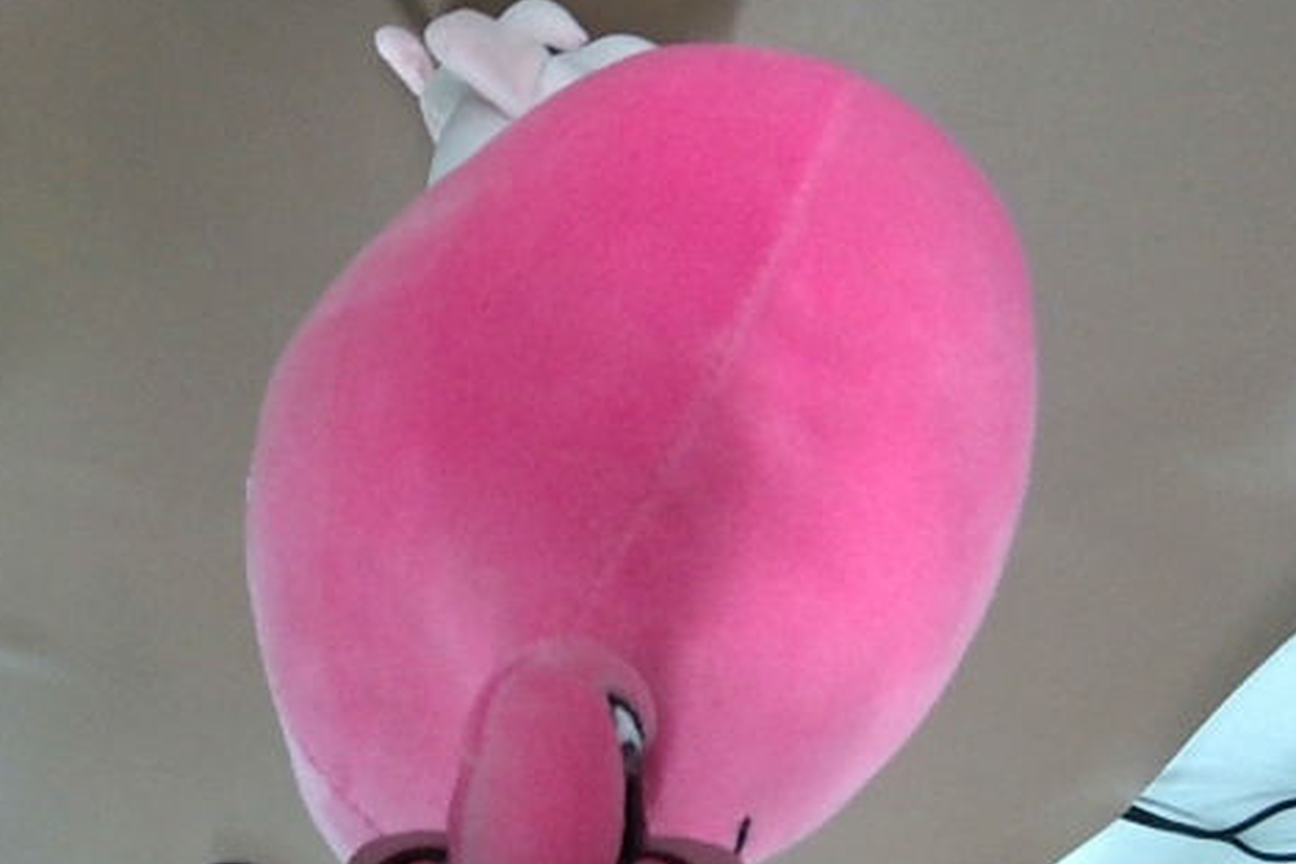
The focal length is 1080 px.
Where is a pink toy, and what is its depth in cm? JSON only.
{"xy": [643, 438], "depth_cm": 14.8}
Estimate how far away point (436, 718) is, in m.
0.140
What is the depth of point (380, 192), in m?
0.551
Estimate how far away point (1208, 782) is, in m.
0.779
